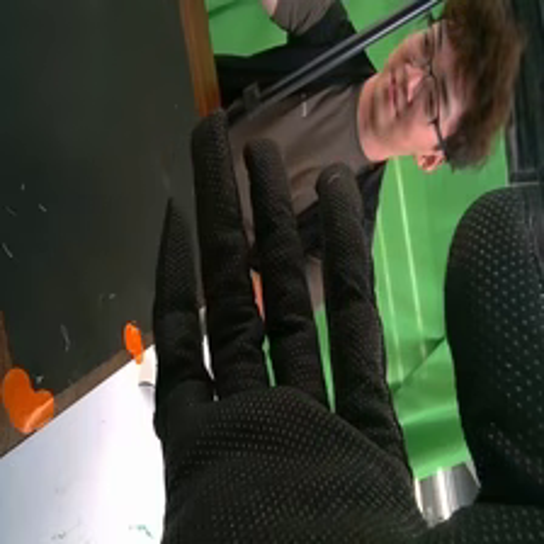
- What distance is the spot at pixel (409,399) from the camera at? Roughly is fine.
- It's roughly 1446 mm from the lens.
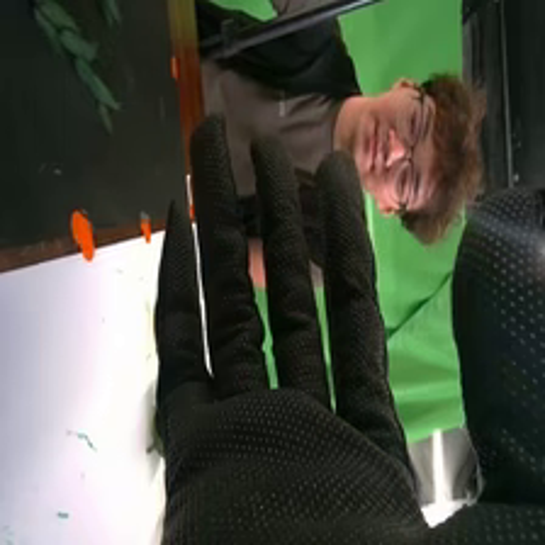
- What distance is the spot at pixel (188,115) from the camera at? Roughly is fine.
- It's roughly 421 mm from the lens.
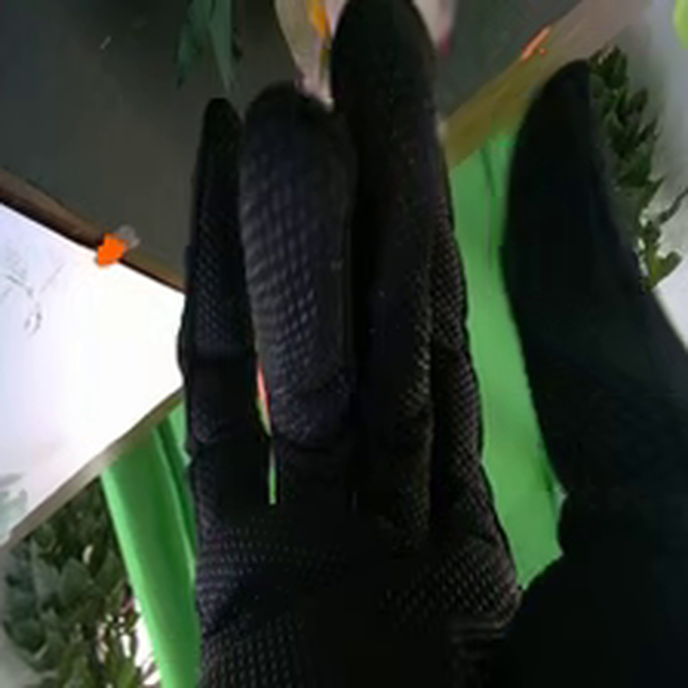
- What distance is the spot at pixel (204,75) from the camera at? Roughly is fine.
- It's roughly 112 mm from the lens.
